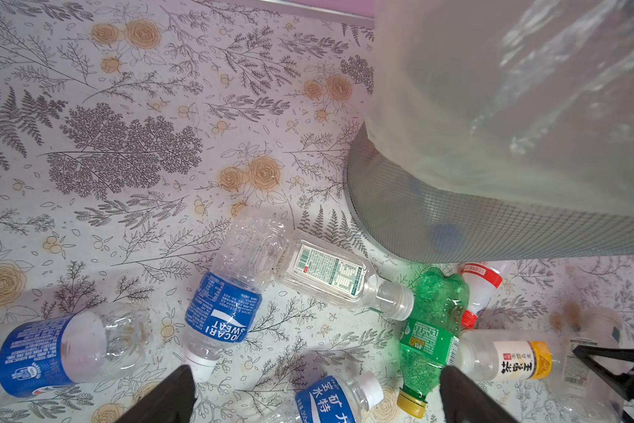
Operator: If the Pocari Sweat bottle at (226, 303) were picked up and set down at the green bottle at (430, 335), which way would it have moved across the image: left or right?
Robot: Right.
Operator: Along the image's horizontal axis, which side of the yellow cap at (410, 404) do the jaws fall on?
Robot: Left.
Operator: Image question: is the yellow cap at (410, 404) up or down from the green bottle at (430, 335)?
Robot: Down.
